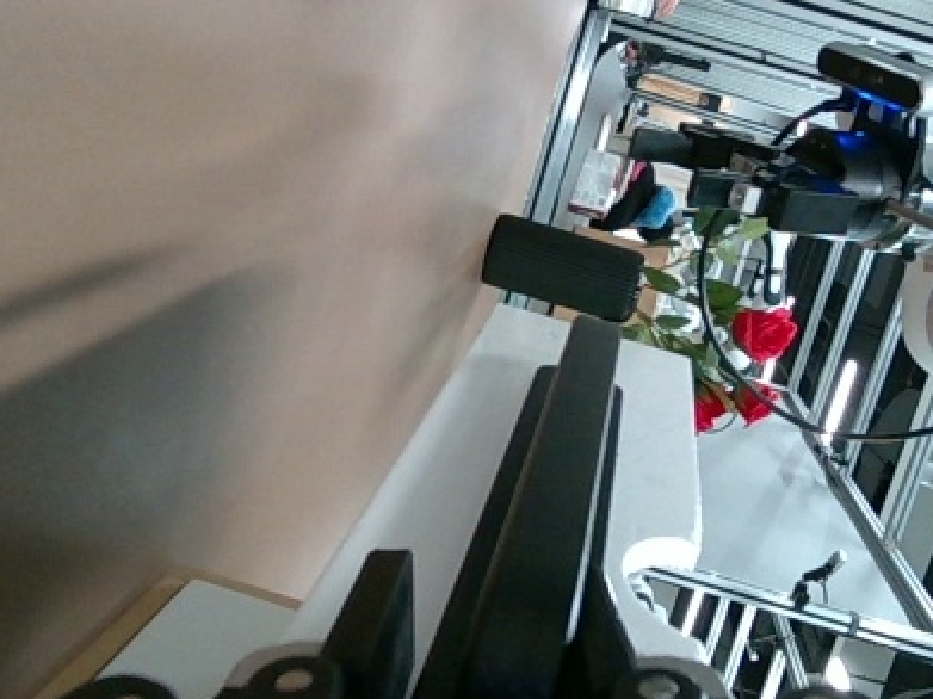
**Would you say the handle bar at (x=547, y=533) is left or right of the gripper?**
Right.

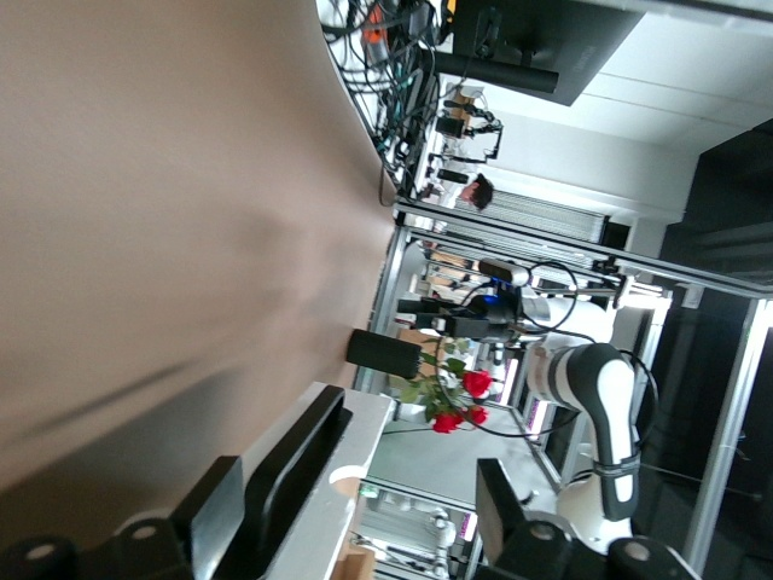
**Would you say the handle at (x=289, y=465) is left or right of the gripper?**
Left.

